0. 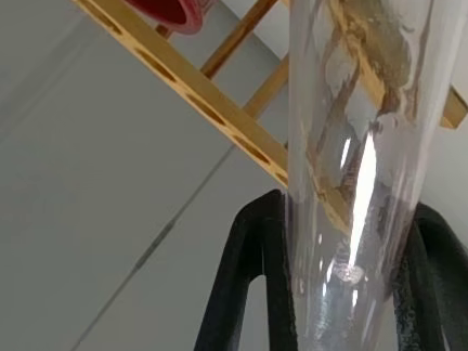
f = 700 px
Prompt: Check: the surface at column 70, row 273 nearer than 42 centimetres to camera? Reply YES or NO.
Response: NO

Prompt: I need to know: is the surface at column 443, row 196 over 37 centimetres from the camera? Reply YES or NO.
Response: YES

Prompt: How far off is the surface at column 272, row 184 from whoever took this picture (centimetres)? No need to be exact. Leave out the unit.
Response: 59

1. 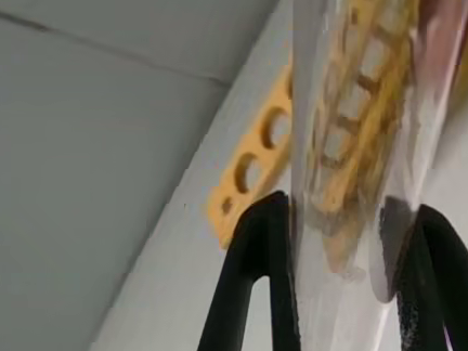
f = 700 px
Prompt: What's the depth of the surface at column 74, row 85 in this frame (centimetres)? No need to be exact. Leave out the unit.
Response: 57

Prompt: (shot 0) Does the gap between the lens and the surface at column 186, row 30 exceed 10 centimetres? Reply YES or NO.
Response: YES

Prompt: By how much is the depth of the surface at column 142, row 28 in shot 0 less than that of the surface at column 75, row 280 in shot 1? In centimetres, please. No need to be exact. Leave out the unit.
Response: 41

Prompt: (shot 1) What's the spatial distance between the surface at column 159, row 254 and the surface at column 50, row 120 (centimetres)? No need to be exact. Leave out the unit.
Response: 16

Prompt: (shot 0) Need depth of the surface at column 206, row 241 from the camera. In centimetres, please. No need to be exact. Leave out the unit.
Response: 58

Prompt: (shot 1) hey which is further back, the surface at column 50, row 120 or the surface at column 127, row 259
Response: surface at column 127, row 259

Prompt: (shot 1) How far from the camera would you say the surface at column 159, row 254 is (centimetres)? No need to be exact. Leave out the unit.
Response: 65

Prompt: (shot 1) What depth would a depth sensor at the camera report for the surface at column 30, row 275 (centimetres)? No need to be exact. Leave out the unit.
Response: 67

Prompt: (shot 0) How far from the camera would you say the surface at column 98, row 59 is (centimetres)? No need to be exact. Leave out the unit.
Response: 51

